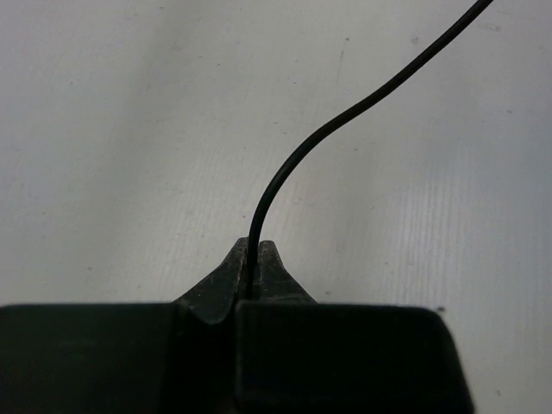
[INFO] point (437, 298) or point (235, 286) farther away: point (437, 298)
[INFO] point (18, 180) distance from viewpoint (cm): 25.6
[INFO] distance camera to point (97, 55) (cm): 28.0
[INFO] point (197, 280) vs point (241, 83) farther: point (241, 83)
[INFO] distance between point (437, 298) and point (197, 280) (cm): 14.5
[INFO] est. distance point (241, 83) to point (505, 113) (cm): 18.2
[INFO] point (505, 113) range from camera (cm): 22.0
